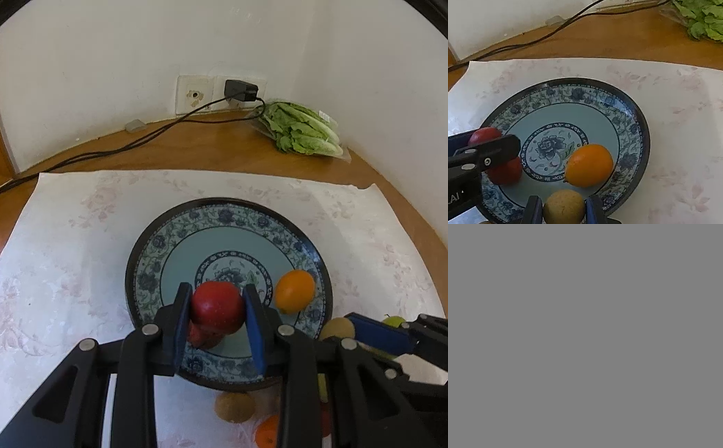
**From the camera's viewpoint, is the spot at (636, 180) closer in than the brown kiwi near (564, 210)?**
no

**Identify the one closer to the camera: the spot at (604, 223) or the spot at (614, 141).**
The spot at (604, 223) is closer to the camera.

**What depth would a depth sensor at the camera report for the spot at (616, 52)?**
I'd say 32.9 cm.

